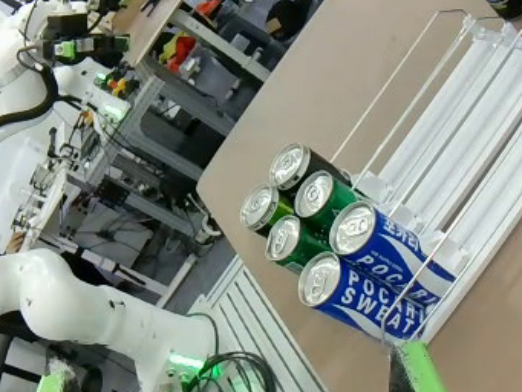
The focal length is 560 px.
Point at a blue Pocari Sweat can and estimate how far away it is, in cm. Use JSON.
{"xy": [369, 241], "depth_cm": 46.8}
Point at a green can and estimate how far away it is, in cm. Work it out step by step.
Location: (325, 196)
Edges: (303, 220), (339, 182)
Apparent size = √((339 − 303)² + (220 − 182)²) = 52 px
Actual size ≈ 5.1 cm
Depth = focal length × actual size / apparent size = 560 × 5.1 / 52 = 54.9 cm
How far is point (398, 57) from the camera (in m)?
0.800
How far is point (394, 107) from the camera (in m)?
0.756
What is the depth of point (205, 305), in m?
1.183
